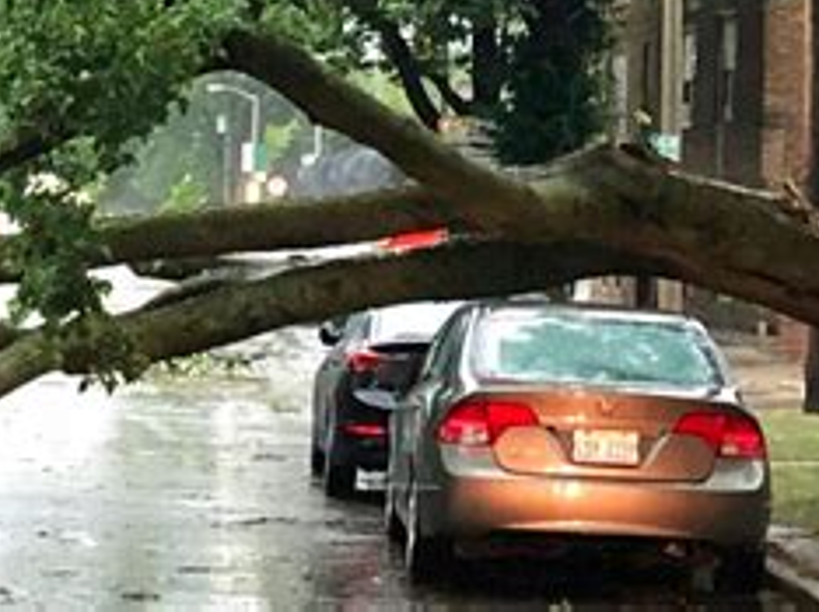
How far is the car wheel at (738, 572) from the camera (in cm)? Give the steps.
Edge pixels: (711, 572), (765, 572)
True size: about 28.8 cm
Size in pixels = 765 - 711 = 54 px
Focal length: about 2440 px
Depth = focal length * true size / size in pixels = 2440 * 28.8 / 54 = 1301.3 cm
